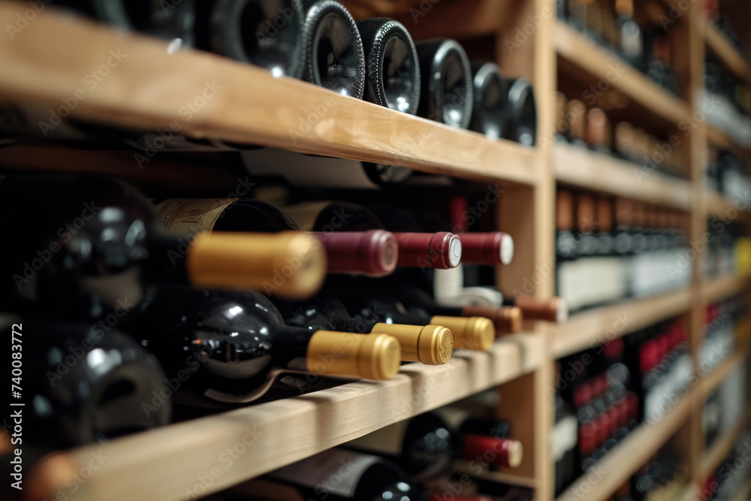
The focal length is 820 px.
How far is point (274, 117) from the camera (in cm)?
52.3
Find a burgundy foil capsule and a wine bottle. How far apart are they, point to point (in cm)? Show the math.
Burgundy foil capsule: pixel (360, 252), depth ≈ 53.7 cm
Wine bottle: pixel (250, 343), depth ≈ 58.0 cm
Gap across the image ≈ 10.2 cm
Depth gap = 58.0 − 53.7 = 4.3 cm
Total distance = √(gap across the image² + depth gap²) = √(10.2² + 4.3²) = 11.1 cm
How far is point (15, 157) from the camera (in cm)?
64.4
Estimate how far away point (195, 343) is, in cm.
58.4
